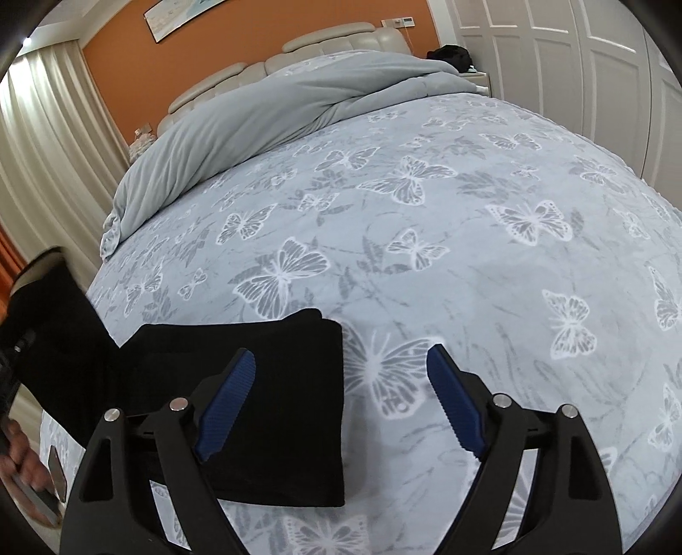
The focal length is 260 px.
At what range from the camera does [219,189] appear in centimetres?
71.1

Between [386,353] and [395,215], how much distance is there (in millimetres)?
199

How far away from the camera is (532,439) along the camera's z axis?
55 millimetres

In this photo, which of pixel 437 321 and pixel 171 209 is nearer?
pixel 437 321

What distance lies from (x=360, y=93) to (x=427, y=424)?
0.998 metres

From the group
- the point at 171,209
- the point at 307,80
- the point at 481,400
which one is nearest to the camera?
the point at 481,400

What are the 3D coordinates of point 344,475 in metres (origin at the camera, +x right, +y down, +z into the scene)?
(0.004, 0.153, 0.162)

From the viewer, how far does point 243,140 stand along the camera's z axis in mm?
746

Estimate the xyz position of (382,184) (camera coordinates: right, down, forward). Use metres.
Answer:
(0.072, -0.157, 0.417)

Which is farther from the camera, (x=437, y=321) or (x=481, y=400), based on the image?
(x=437, y=321)

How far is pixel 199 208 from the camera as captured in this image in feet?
2.185

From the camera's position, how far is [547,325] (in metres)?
0.181

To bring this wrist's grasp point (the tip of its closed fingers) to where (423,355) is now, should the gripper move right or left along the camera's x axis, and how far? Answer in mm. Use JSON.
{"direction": "right", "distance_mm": 71}

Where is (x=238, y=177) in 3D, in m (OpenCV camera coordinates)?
(-0.307, -0.308, 0.719)

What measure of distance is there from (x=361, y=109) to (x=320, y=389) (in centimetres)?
90.3

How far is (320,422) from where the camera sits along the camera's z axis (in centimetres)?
18.5

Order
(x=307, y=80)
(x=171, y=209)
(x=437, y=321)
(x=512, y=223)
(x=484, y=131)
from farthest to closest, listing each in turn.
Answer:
(x=171, y=209), (x=307, y=80), (x=484, y=131), (x=512, y=223), (x=437, y=321)

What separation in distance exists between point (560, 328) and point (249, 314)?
0.341m

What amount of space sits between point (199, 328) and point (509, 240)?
1.315 ft

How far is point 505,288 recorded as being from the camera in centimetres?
22.1

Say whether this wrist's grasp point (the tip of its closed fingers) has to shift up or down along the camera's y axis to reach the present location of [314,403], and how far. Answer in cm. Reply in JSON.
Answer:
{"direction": "down", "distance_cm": 6.5}

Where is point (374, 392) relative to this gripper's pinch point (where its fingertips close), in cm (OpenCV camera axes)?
(2.9, 5.9, 7.4)

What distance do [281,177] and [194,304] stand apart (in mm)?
365

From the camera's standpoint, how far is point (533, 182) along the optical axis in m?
0.305

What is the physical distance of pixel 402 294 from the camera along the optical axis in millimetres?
260

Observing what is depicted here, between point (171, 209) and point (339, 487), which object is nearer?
point (339, 487)

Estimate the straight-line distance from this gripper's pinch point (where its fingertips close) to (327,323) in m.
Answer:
0.118
